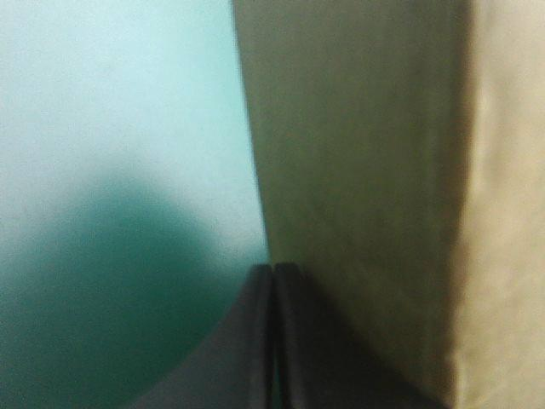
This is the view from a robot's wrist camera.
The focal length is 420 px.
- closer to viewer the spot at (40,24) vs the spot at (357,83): the spot at (357,83)
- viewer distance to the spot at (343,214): 0.077 m
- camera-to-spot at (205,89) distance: 0.481 m
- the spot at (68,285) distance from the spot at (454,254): 0.305 m
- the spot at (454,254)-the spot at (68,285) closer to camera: the spot at (454,254)
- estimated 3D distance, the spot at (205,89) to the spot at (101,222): 0.210 m
